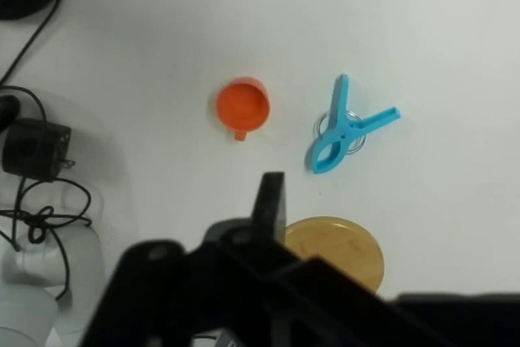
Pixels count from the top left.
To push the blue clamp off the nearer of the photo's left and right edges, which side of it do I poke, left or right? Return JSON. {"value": "left"}
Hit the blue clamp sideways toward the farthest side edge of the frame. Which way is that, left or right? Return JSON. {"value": "left"}
